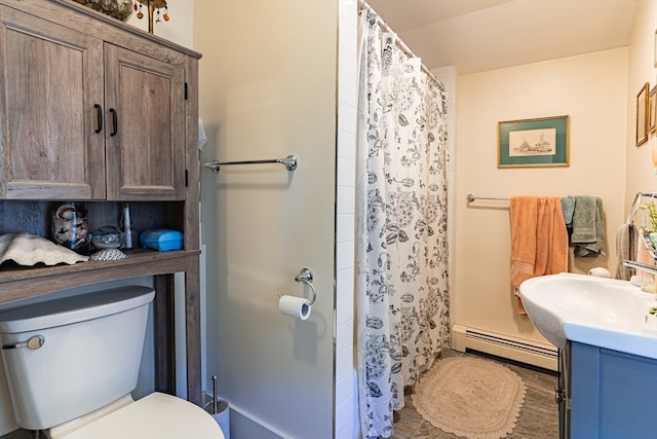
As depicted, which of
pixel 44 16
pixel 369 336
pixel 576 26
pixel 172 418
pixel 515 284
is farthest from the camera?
pixel 515 284

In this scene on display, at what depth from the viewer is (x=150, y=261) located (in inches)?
51.8

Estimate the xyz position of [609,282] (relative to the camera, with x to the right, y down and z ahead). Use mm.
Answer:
(1194, 266, 1414)

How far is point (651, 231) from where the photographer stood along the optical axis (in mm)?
1153

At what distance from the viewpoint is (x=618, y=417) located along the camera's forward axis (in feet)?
2.93

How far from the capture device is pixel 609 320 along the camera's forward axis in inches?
51.5

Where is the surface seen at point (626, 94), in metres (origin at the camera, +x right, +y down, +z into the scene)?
(1.94, -0.81, 2.16)

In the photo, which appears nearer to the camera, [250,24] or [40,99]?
[40,99]

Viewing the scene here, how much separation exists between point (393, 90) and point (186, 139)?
106 cm

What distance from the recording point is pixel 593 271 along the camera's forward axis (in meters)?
1.63

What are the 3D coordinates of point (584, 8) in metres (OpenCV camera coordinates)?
(1.49, -1.23, 1.94)

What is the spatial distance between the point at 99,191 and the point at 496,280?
2690mm

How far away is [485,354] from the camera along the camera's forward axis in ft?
8.58

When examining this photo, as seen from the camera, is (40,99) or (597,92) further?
(597,92)

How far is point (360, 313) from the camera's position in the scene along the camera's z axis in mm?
1562

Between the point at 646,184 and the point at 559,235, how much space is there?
0.81 m

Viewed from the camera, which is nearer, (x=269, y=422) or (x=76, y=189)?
(x=76, y=189)

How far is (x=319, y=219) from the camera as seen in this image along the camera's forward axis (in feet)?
4.61

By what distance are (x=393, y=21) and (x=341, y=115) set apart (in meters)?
1.32

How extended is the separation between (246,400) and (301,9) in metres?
1.86

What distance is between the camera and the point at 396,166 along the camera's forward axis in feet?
5.76

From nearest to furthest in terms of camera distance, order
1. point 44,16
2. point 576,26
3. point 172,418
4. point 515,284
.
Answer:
point 44,16
point 172,418
point 576,26
point 515,284

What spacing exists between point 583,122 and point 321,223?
7.03 ft
